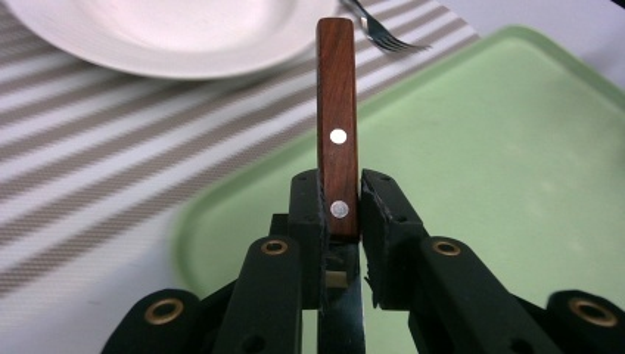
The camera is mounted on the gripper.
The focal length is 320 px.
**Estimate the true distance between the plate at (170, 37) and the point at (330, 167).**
Between the plate at (170, 37) and the point at (330, 167), the distance is 189 mm.

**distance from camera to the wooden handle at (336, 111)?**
The estimated depth of the wooden handle at (336, 111) from the camera is 96 mm.

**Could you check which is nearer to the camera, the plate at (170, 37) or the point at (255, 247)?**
Of the plate at (170, 37) and the point at (255, 247), nearest the camera position is the point at (255, 247).

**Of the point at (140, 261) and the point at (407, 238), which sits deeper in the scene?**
Of the two, the point at (140, 261) and the point at (407, 238), the farther is the point at (140, 261).

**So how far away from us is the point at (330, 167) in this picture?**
The range from the camera to the point at (330, 167) is 92 mm.

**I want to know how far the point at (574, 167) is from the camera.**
The estimated depth of the point at (574, 167) from the camera is 240 mm.

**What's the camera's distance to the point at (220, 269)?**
The point at (220, 269) is at a depth of 158 mm.

